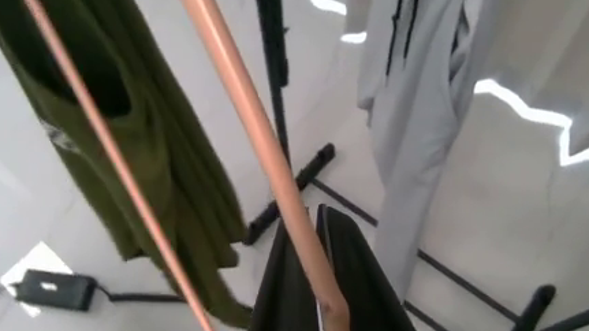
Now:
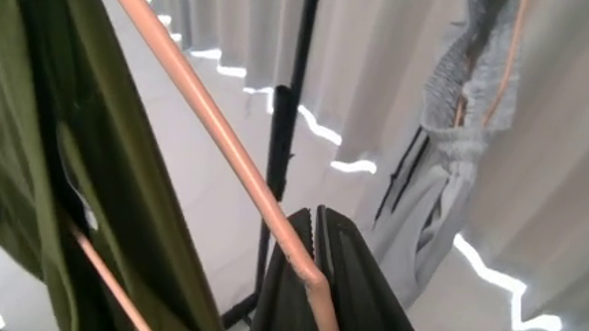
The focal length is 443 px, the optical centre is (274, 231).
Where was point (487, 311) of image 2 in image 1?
[533, 152]
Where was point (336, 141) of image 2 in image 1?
[342, 11]
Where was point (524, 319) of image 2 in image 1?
[571, 153]
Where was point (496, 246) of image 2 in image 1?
[536, 84]
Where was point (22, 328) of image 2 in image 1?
[82, 268]
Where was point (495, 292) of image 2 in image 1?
[541, 130]
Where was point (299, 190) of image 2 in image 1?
[312, 74]
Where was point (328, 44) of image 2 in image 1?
out of view
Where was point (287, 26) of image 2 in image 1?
out of view
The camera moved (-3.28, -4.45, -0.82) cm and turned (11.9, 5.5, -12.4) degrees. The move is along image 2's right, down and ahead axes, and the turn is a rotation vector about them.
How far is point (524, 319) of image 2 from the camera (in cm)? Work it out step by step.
In image 1: (571, 153)
Lens distortion: too large to triangulate
Estimated depth ≈ 138.8 cm
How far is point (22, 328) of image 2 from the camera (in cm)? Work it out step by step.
In image 1: (82, 268)
Lens distortion: small
With the camera's turn undone = (82, 268) rotated by (-11.9, -5.5, 12.4) degrees = (8, 316)
Disparity in x = 8 - 22 = -14 px
Pixels from centre = 8 - 274 = -266 px
Depth = (focal length * move right - pixels from centre * move ahead) / disparity = (443 * (-3.28) - (-266) * (-0.82)) / (-14) = (-1453.04 - 218.12) / (-14) = -1671.16 / (-14) = 119.4 cm
